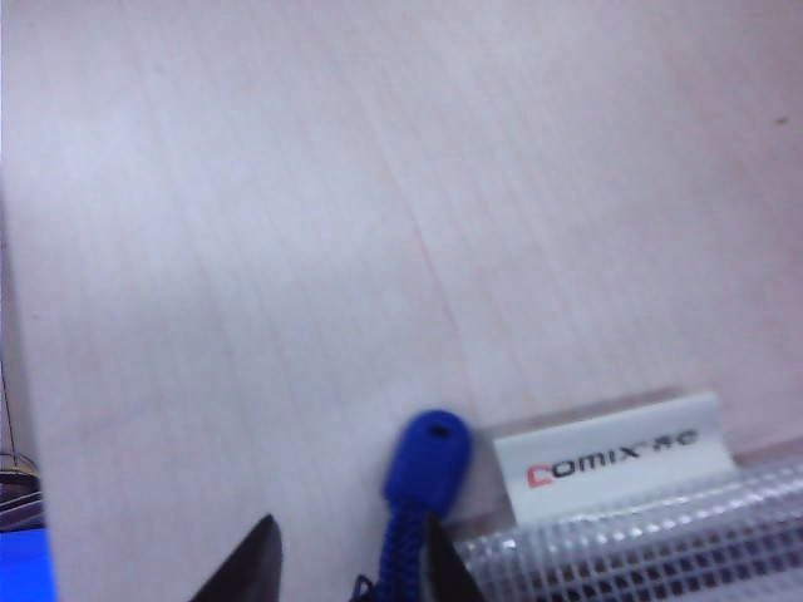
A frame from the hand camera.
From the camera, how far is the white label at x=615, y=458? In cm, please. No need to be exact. I'd estimate 11cm.
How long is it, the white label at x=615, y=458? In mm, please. About 43mm, I think.
